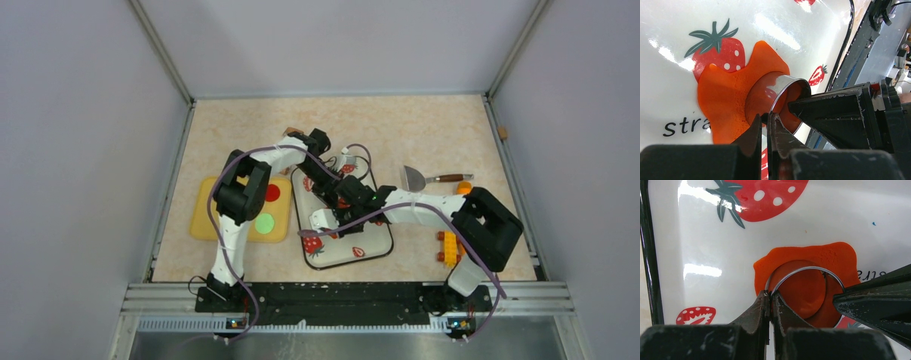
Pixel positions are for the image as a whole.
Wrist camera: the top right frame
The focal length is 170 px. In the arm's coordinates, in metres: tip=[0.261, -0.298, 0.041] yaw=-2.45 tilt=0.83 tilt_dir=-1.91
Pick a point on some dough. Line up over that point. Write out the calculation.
Dough: at (723, 102)
Where the gripper would land: (754, 108)
Offset right in the picture ≈ -0.026 m
Offset up in the picture ≈ 0.014 m
Picture right, in the arm's axes = (cos(yaw), sin(yaw)) = (cos(-2.45), sin(-2.45)) = (-0.770, -0.638)
Picture up, in the arm's axes = (-sin(yaw), cos(yaw)) = (0.638, -0.770)
Move = offset right * picture right + offset up * picture up = -0.026 * (-0.770, -0.638) + 0.014 * (0.638, -0.770) = (0.029, 0.006) m
Target = tip + move = (0.261, -0.298) + (0.029, 0.006) = (0.290, -0.292) m
Distance to move = sqrt(0.029^2 + 0.006^2) = 0.030 m
Lined up to begin with (within 0.02 m)? 0.030 >= 0.02, so no
